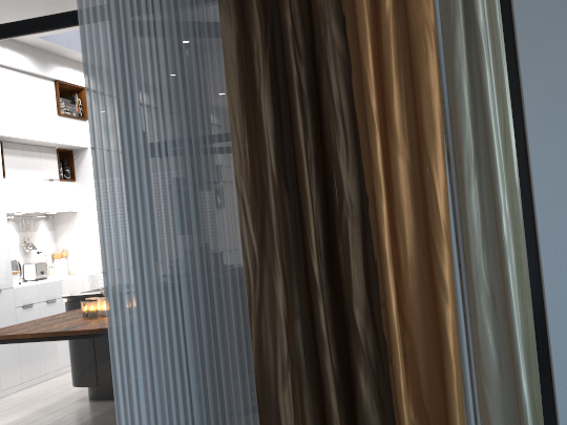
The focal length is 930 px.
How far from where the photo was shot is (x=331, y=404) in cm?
277

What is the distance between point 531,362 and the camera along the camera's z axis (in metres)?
2.75

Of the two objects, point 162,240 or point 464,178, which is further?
point 162,240

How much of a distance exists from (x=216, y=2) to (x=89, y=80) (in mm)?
499

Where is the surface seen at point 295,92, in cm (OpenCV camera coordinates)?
(3, -36, 280)

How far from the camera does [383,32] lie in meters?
2.81

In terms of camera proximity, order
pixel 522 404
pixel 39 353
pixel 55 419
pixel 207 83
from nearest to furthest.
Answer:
pixel 522 404 → pixel 207 83 → pixel 55 419 → pixel 39 353

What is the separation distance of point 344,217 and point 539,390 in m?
0.74

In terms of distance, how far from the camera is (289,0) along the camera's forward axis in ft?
9.27

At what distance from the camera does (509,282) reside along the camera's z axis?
8.83ft

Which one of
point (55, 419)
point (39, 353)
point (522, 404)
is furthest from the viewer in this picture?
point (39, 353)

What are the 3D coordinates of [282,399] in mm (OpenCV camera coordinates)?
(-3, 553, 2769)

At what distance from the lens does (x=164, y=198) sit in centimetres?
304

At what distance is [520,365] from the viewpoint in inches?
106

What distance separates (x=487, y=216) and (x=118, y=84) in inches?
49.2

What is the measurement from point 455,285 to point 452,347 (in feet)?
0.65

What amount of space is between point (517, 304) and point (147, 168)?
1.23 meters

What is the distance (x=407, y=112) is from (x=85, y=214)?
811cm

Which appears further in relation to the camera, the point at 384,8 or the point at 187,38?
the point at 187,38

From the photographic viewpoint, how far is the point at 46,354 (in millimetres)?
9005

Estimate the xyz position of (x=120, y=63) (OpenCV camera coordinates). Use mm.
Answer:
(-543, -497, 3063)

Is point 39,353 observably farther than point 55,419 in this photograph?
Yes

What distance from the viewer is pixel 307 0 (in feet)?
9.48
